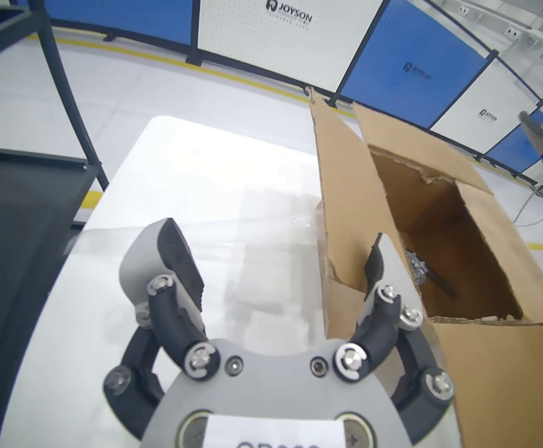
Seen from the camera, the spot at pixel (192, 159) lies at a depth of 38 centimeters.
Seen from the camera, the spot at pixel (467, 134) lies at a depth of 276 centimeters.
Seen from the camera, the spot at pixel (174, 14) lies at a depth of 153 centimeters.
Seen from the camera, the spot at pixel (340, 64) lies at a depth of 199 centimeters.
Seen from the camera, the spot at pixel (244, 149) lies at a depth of 44 centimeters.
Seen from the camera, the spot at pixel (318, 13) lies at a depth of 163 centimeters.
